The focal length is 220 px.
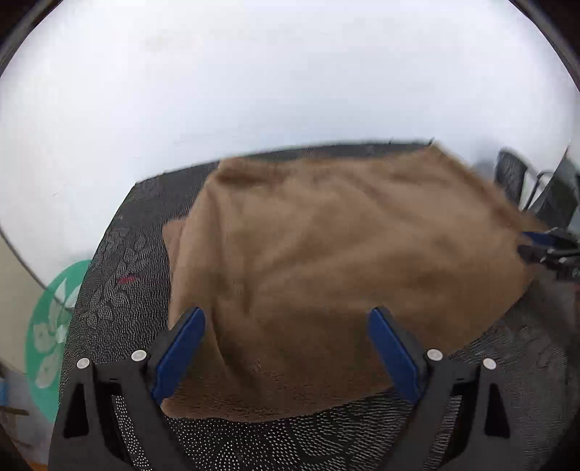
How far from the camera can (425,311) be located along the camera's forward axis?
0.403ft

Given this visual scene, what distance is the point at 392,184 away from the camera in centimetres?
22.9

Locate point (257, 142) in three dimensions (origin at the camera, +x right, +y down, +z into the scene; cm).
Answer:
(-5.5, -20.2, 39.4)

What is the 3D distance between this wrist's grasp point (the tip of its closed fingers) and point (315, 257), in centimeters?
4.7

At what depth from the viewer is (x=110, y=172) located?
35.4 cm

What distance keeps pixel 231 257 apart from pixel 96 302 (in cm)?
16.3

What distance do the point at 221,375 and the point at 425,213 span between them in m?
0.217

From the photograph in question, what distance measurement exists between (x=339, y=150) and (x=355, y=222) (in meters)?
0.244

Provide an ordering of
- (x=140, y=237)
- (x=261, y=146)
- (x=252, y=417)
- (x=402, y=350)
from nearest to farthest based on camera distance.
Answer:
(x=402, y=350), (x=252, y=417), (x=140, y=237), (x=261, y=146)

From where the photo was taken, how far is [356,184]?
0.756 feet

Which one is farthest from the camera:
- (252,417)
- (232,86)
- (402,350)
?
(232,86)

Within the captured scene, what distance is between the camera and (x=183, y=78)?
278 millimetres

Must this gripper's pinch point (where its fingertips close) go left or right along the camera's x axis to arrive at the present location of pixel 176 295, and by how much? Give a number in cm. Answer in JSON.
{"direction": "left", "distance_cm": 7.2}

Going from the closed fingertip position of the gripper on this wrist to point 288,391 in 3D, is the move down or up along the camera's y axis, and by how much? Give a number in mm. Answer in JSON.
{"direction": "down", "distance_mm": 45}

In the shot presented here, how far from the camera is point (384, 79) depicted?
0.319 m

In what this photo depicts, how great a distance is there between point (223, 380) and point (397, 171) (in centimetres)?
28.9

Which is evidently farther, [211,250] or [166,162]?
[166,162]

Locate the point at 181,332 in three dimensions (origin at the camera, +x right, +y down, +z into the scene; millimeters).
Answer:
(-43, 35, 82)

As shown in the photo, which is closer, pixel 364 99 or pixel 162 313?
pixel 162 313

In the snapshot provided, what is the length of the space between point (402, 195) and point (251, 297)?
18.4 centimetres

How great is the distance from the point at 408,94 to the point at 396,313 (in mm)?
468

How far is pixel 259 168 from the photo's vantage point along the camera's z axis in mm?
254

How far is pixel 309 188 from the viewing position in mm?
227

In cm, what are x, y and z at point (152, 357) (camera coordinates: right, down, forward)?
(-4.6, 3.8, 6.1)

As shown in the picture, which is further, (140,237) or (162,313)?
(140,237)

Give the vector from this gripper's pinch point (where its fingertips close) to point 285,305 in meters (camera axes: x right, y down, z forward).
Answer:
(0.000, 0.001, 0.006)

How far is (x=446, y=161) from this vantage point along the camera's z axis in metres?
0.267
